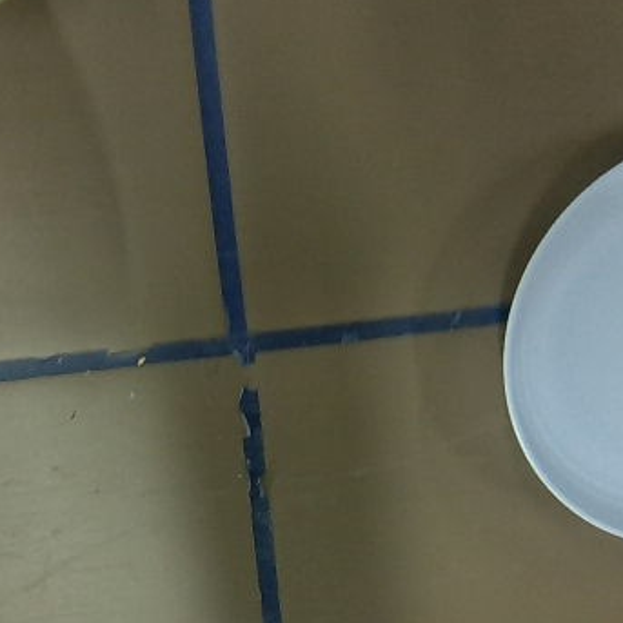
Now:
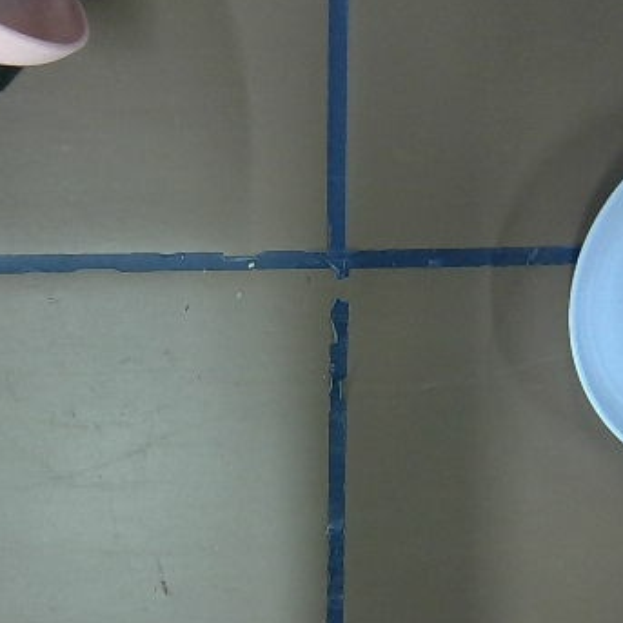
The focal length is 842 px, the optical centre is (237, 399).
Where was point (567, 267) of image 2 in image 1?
[497, 328]
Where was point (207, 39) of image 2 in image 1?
[60, 109]
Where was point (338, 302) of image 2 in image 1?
[246, 391]
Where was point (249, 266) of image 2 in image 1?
[140, 361]
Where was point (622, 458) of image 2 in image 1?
[577, 526]
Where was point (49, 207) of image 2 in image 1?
out of view
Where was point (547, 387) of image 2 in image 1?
[489, 459]
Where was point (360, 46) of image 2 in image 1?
[238, 103]
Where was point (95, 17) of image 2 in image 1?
out of view
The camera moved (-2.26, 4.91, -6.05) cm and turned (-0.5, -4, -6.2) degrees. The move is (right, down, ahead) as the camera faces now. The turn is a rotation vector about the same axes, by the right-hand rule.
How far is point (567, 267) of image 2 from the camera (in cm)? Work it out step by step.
Same point in image 1: (497, 328)
Lens distortion: small
Without the rotation = (497, 328) rotated by (0.5, 4, 6.2) degrees = (570, 351)
Disparity in y = 351 - 267 = 84 px
Pixels from centre = 351 - 399 = -48 px
Depth = (focal length * move down - pixels from centre * move ahead) / disparity = (842 * 4.91 - (-48) * (-6.05)) / 84 = (4134.22 - 290.4) / 84 = 3843.82 / 84 = 45.8 cm
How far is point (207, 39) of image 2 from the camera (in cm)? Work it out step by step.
Same point in image 1: (60, 109)
Lens distortion: small
Without the rotation = (60, 109) rotated by (0.5, 4, 6.2) degrees = (152, 90)
Disparity in x = 152 - 207 = -55 px
Pixels from centre = 152 - 237 = -85 px
Depth = (focal length * move right - pixels from centre * move ahead) / disparity = (842 * (-2.26) - (-85) * (-6.05)) / (-55) = (-1902.92 - 514.25) / (-55) = -2417.17 / (-55) = 43.9 cm
